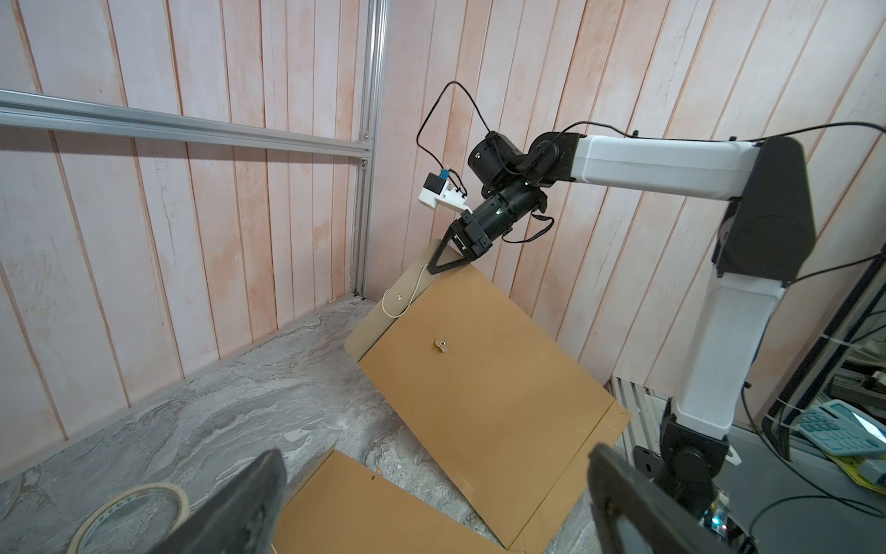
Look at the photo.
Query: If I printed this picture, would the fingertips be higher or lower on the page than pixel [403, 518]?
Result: higher
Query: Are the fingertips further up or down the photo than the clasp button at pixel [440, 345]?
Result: down
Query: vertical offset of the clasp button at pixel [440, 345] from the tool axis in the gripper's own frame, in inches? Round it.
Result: down 8
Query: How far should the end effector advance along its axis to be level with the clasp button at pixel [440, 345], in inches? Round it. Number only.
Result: 13
